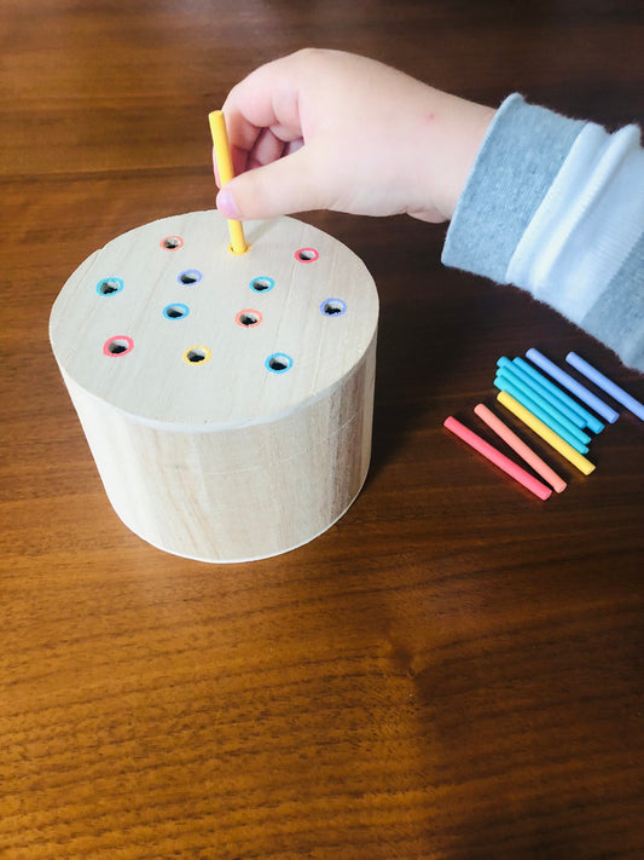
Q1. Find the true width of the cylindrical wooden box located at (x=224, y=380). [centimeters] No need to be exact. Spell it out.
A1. Twelve centimetres.

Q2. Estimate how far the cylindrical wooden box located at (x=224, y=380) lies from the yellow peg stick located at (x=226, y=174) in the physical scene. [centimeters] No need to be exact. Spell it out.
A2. Eight centimetres.

